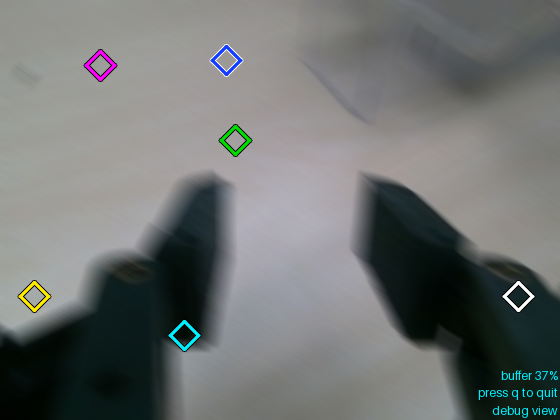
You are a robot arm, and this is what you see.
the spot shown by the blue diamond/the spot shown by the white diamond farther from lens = The spot shown by the blue diamond
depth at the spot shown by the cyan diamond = 84 millimetres
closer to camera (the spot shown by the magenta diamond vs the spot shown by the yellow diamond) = The spot shown by the yellow diamond
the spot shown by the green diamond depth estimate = 213 millimetres
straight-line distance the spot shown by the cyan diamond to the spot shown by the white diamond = 66 millimetres
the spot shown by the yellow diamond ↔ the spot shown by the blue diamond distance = 183 millimetres
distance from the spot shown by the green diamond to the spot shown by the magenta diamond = 116 millimetres
